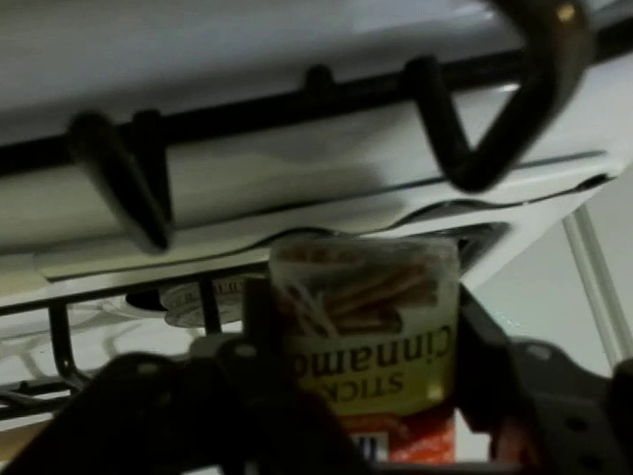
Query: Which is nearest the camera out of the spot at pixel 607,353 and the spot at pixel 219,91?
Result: the spot at pixel 219,91
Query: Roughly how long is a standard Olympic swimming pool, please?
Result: About 50 metres
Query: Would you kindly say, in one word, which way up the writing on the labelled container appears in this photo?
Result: Inverted
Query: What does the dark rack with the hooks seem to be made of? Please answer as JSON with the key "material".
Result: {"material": "metal"}
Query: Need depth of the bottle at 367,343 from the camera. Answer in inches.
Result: 5.9 inches
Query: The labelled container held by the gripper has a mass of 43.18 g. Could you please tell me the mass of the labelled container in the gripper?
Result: The labelled container has a mass of 43.18 g.
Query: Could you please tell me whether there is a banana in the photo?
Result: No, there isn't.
